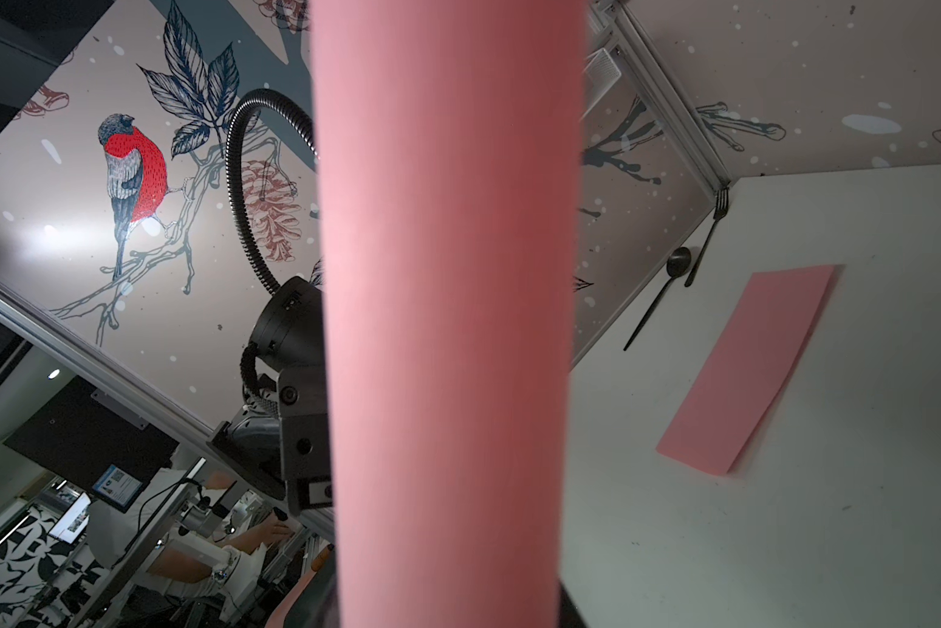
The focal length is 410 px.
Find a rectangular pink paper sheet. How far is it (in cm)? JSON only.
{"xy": [742, 378], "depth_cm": 52.4}
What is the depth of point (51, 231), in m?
0.646
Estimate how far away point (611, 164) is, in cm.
81.4
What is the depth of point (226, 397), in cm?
75.2
